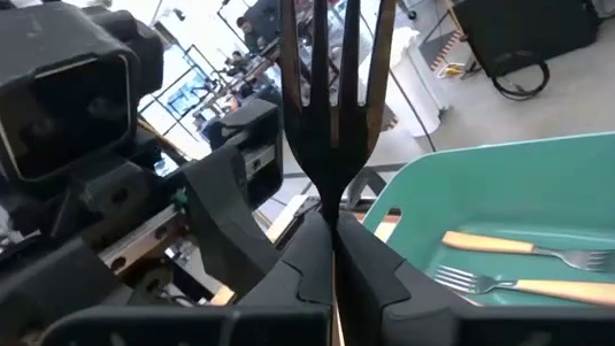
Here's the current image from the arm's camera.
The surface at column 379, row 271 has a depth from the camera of 72 mm.
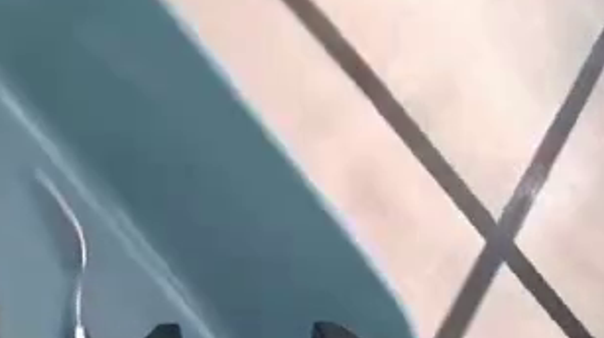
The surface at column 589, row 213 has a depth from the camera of 2082 mm.
